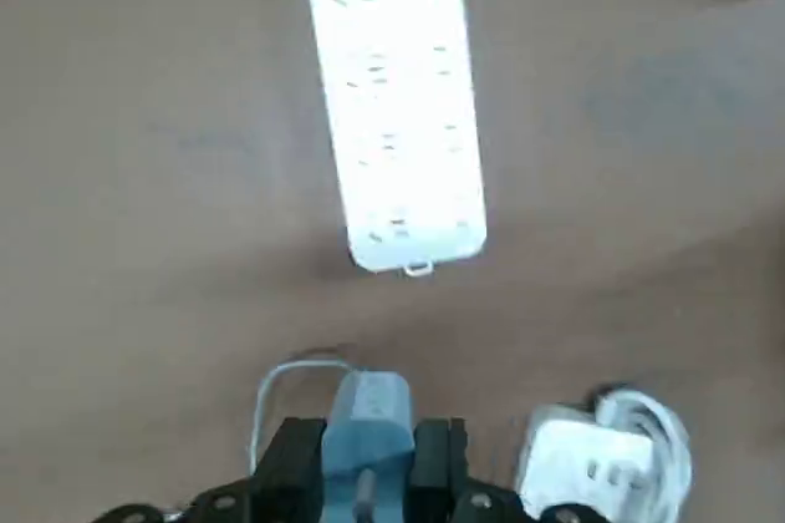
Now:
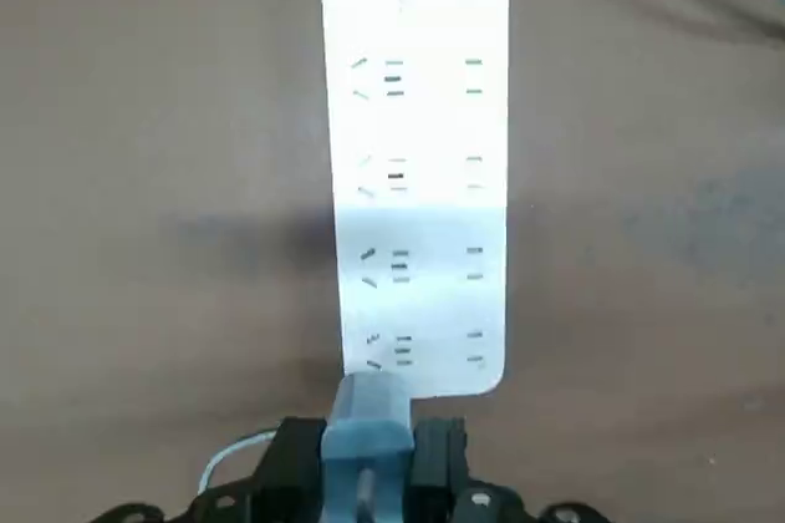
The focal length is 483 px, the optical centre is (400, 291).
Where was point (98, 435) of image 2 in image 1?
[142, 335]
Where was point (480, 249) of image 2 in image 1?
[453, 126]
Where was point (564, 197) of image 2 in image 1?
[519, 83]
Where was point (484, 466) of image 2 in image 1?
[480, 332]
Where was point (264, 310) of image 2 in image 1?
[275, 207]
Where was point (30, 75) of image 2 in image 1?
[56, 15]
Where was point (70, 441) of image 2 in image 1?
[117, 343]
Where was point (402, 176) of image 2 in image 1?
[381, 68]
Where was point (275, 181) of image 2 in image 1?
[274, 90]
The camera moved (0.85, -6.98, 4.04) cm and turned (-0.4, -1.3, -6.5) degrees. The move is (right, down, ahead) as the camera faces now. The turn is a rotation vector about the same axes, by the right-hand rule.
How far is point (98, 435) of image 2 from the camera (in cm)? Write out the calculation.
Same point in image 1: (142, 335)
Lens distortion: small
Corrected for the turn = (142, 335) rotated by (0.4, 1.3, 6.5) degrees = (153, 303)
Disparity in y = 303 − 435 = -132 px
Pixels from centre = 303 − 291 = 12 px
Depth = (focal length × move down − pixels from centre × move ahead) / disparity = (483 × (-6.98) − 12 × 4.04) / (-132) = (-3371.34 − 48.48) / (-132) = -3419.82 / (-132) = 25.9 cm
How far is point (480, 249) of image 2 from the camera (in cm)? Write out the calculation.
Same point in image 1: (453, 126)
Lens distortion: small
Corrected for the turn = (453, 126) rotated by (0.4, 1.3, 6.5) degrees = (483, 129)
Disparity in y = 129 − 249 = -120 px
Pixels from centre = 129 − 291 = -162 px
Depth = (focal length × move down − pixels from centre × move ahead) / disparity = (483 × (-6.98) − (-162) × 4.04) / (-120) = (-3371.34 − (-654.48)) / (-120) = -2716.86 / (-120) = 22.6 cm
